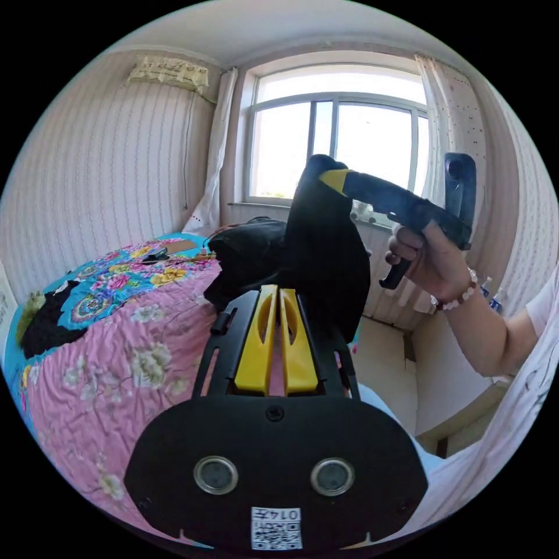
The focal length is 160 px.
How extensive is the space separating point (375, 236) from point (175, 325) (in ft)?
5.35

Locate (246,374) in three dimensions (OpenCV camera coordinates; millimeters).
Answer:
(-15, 39, 64)

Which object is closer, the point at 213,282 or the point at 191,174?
the point at 213,282

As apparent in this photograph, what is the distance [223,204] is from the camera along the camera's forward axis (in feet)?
6.59

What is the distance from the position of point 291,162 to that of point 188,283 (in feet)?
5.76

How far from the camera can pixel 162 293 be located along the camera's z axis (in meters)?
0.74

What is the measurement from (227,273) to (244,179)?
6.436 ft

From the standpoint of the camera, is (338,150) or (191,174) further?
(191,174)

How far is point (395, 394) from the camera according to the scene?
908 millimetres

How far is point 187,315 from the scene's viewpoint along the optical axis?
0.63 metres

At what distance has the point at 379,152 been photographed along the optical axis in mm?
1138

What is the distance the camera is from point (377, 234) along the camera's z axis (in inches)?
51.91

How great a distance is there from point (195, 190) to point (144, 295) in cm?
181.1

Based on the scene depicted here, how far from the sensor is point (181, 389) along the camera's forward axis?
0.36 m

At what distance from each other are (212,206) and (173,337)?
1.92 meters

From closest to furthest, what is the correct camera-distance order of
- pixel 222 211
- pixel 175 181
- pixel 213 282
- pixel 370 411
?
1. pixel 370 411
2. pixel 213 282
3. pixel 175 181
4. pixel 222 211

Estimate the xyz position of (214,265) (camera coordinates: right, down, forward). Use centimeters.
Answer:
(-47.1, -13.0, 109.3)

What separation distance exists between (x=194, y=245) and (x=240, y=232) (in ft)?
3.85

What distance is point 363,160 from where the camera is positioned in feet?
4.11

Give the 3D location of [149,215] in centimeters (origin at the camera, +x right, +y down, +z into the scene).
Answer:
(-156.0, -81.9, 145.9)

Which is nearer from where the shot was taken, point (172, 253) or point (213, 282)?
point (213, 282)

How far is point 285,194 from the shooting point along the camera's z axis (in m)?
1.84

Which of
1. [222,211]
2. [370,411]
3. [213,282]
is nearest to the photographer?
[370,411]
